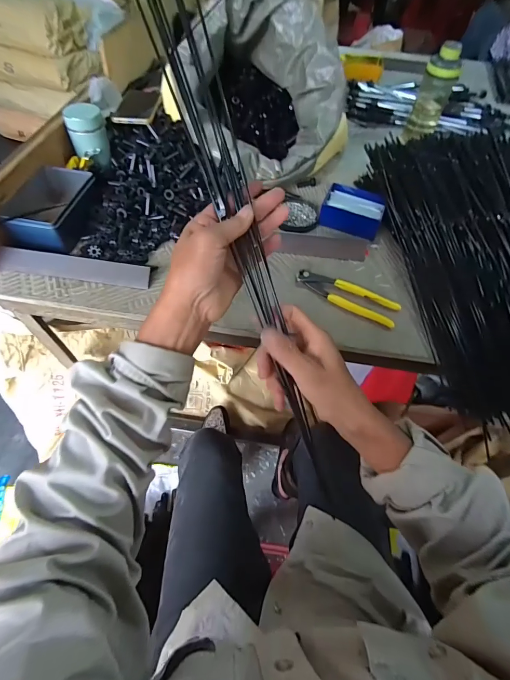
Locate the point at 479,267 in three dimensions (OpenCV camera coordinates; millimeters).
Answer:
(342, -111, 497)

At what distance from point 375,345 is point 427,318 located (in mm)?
98

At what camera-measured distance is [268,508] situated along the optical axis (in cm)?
110.4

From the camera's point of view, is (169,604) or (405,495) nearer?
(405,495)

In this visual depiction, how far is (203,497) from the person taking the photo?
0.577m

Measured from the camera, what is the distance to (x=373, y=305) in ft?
1.719

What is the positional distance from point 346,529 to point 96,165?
2.604 ft

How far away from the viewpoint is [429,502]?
0.296m

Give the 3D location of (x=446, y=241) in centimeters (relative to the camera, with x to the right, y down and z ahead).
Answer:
(31.5, -16.3, 53.4)

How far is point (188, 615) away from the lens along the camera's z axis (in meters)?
0.413

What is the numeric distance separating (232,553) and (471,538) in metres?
0.350

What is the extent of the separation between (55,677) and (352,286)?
50.0 centimetres

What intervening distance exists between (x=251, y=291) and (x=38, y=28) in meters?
2.604

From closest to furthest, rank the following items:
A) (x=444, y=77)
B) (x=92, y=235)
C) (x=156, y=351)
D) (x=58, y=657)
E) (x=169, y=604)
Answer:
(x=58, y=657), (x=156, y=351), (x=169, y=604), (x=92, y=235), (x=444, y=77)

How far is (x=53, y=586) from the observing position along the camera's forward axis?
0.229m

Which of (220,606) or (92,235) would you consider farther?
(92,235)

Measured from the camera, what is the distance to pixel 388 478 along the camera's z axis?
1.037ft

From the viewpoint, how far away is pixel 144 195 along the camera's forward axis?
0.600 metres

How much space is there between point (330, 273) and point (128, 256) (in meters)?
0.339

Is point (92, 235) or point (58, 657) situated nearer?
point (58, 657)

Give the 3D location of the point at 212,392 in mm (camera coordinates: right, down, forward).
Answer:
(-143, 173, 1173)

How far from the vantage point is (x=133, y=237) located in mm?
570

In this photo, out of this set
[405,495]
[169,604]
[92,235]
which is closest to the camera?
[405,495]
